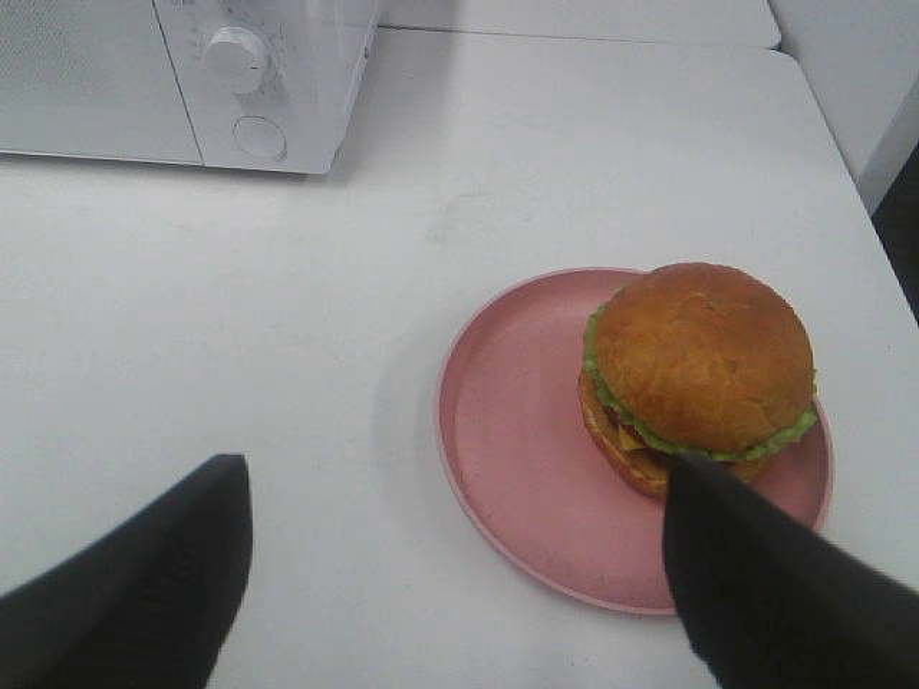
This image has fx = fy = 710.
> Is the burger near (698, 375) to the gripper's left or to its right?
right
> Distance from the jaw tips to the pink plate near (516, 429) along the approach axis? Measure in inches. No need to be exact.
~10 in
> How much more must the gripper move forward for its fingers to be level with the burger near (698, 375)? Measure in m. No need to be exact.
~0.19 m
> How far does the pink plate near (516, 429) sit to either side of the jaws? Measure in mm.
right 36 mm
